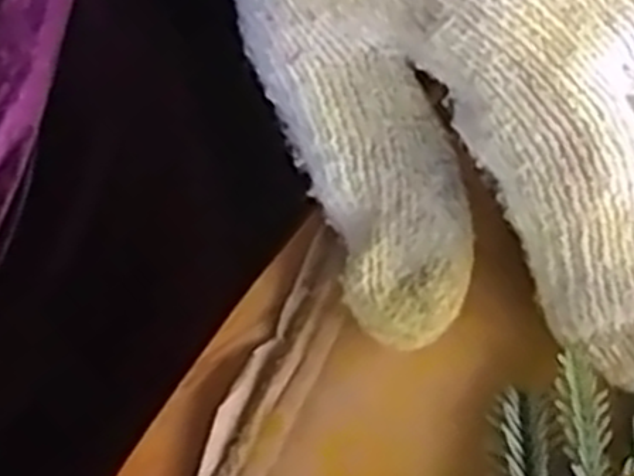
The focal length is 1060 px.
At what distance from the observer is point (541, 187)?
0.178m

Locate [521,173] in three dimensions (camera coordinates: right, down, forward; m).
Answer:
(0.035, -0.011, 0.179)

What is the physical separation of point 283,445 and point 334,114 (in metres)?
0.064

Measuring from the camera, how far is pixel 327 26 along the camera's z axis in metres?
0.193

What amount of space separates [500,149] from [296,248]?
0.195 ft

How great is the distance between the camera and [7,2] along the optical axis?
0.783 feet

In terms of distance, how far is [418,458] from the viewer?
201 millimetres

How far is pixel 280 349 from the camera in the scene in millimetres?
215

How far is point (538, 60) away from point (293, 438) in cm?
8.5

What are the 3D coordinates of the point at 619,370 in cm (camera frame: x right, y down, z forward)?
(5.7, 2.5, 19.6)

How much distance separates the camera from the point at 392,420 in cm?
20.4

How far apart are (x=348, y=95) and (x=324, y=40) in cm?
1.1

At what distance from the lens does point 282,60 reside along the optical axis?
20.0 centimetres

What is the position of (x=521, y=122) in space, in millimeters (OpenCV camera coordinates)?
(34, -19, 176)

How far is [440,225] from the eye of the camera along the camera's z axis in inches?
7.72

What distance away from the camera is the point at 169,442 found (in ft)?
0.695

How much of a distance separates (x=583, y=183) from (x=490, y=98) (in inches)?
0.83
